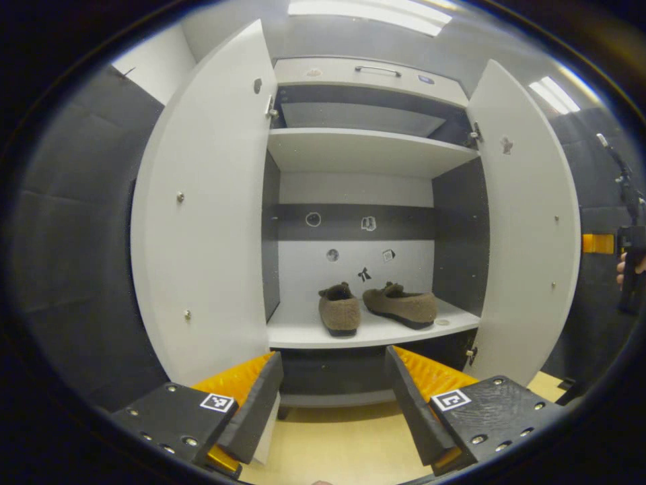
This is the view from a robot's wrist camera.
What's the distance to the shoe cabinet at (367, 155) from the camera position in centimeters?
Answer: 49.5 cm.
What's the distance to the point at (347, 123) from the camera position in centimeters?
Answer: 58.1 cm.
What's the distance to the point at (389, 219) from the camera position in centimeters?
Answer: 65.4 cm.
What's the distance to the point at (485, 321) from the camera position in centimeters?
Answer: 35.8 cm.
